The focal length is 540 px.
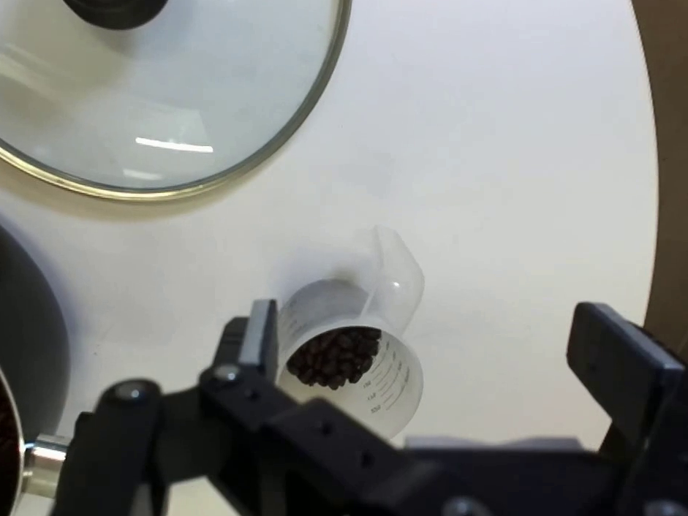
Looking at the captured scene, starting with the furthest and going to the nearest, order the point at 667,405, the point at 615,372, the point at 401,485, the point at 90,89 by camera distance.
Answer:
the point at 90,89, the point at 615,372, the point at 667,405, the point at 401,485

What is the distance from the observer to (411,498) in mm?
75

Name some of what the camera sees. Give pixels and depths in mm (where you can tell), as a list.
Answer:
- clear jar (395, 385)
- table (509, 199): 365 mm

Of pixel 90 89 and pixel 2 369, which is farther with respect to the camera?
pixel 90 89

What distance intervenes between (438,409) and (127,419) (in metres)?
0.349

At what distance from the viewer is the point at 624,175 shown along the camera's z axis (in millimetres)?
370

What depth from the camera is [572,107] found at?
34.9 cm

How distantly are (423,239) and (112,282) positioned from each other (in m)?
0.208

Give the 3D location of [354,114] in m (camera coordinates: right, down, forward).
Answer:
(0.006, -0.088, 0.331)

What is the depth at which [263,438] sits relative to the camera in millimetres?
95

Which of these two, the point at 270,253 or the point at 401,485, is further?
the point at 270,253

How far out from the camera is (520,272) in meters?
0.386

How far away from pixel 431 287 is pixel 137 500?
1.026ft

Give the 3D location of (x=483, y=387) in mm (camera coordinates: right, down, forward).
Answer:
(107, 100, 416)

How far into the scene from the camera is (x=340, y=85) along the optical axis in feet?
1.062

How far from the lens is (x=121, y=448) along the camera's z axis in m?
0.091

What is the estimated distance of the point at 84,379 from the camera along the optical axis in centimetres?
36.5

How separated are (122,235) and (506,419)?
1.043 feet
